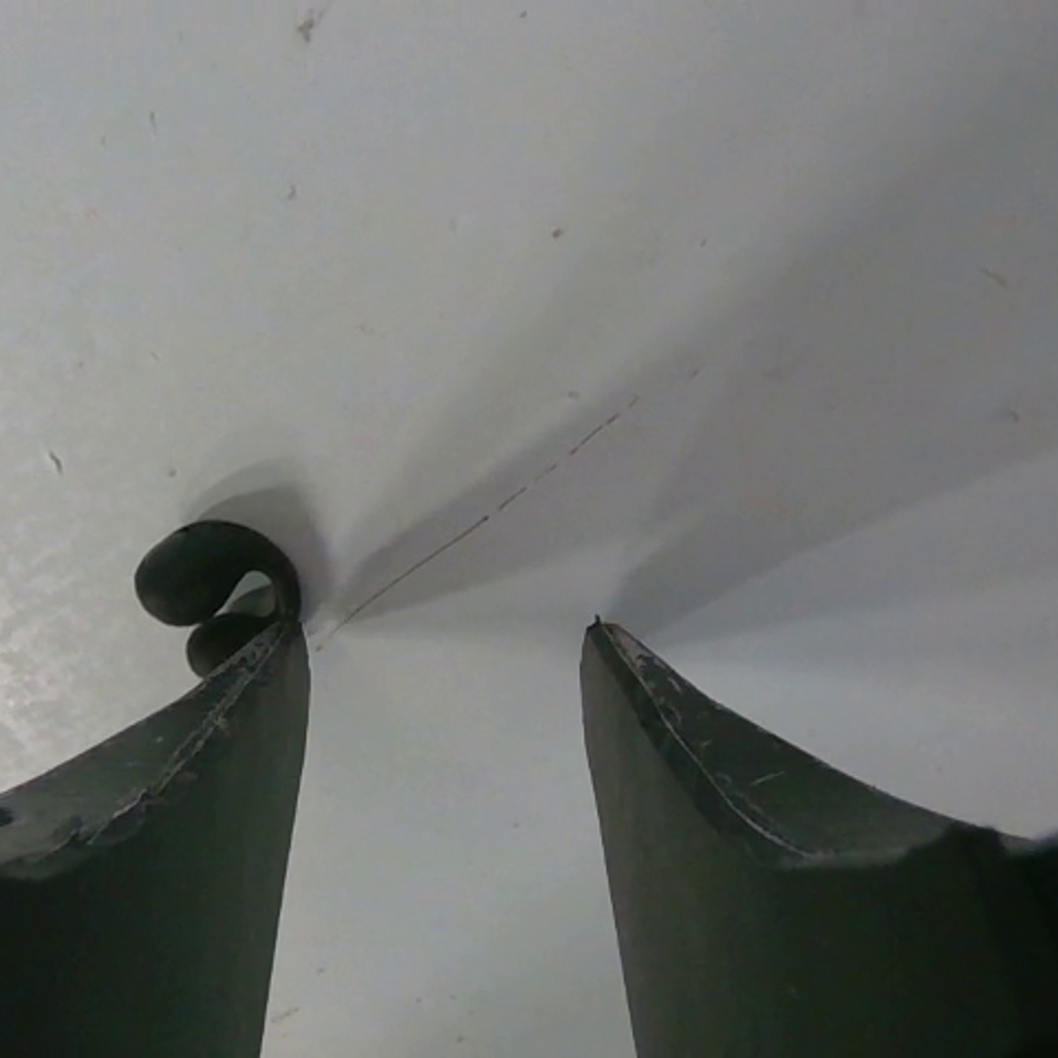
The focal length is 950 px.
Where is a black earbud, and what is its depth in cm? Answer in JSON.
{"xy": [195, 567], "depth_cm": 15.0}
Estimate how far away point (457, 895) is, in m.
0.181
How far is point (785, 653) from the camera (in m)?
0.150
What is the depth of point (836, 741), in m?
0.156
